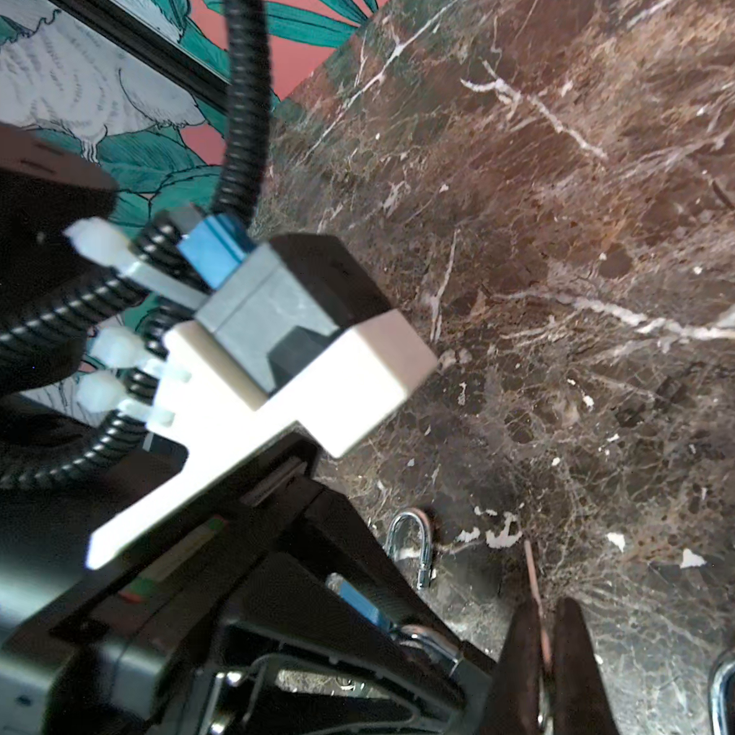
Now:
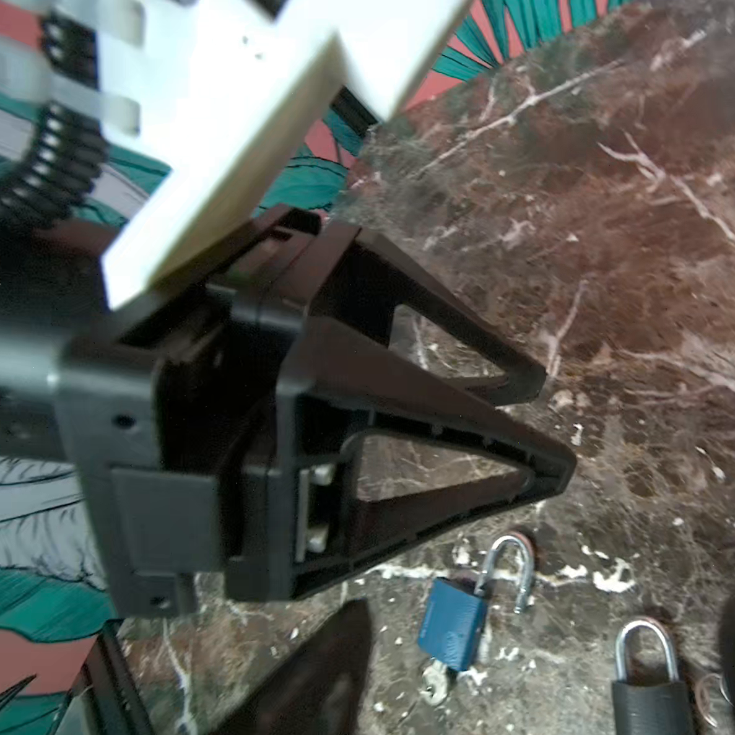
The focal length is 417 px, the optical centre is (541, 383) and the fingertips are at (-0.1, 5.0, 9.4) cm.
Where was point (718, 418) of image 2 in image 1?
[585, 343]
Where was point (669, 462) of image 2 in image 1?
[544, 402]
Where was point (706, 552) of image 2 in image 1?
[583, 487]
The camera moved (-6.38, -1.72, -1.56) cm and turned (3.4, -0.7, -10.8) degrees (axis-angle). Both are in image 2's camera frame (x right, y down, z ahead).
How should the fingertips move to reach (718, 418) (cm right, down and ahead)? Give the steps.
Same point in image 1: (585, 343)
Lens distortion: small
Without the rotation = (585, 343) rotated by (-3.4, 0.7, 10.8) degrees = (594, 377)
Disparity in x = 594 - 718 = -124 px
Pixels from centre = 594 - 541 = 53 px
Depth = (focal length * move right - pixels from centre * move ahead) / disparity = (417 * (-6.38) - 53 * (-1.56)) / (-124) = (-2660.46 - (-82.68)) / (-124) = -2577.78 / (-124) = 20.8 cm
Right of the camera ~ 8.9 cm
Down from the camera ~ 1.6 cm
Offset = (right, down, depth) - fingertips = (8.9, 1.6, 20.8) - (-0.1, 5.0, 9.4) = (9.0, -3.4, 11.4) cm
If I closed now, would that point be between the fingertips? no
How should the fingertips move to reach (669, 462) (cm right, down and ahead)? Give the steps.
Same point in image 1: (544, 402)
Lens distortion: small
Without the rotation = (544, 402) rotated by (-3.4, 0.7, 10.8) degrees = (543, 427)
Disparity in x = 543 - 669 = -126 px
Pixels from centre = 543 - 541 = 2 px
Depth = (focal length * move right - pixels from centre * move ahead) / disparity = (417 * (-6.38) - 2 * (-1.56)) / (-126) = (-2660.46 - (-3.12)) / (-126) = -2657.34 / (-126) = 21.1 cm
Right of the camera ~ 6.5 cm
Down from the camera ~ 3.7 cm
Offset = (right, down, depth) - fingertips = (6.5, 3.7, 21.1) - (-0.1, 5.0, 9.4) = (6.6, -1.3, 11.7) cm
If I closed now, would that point be between the fingertips? no
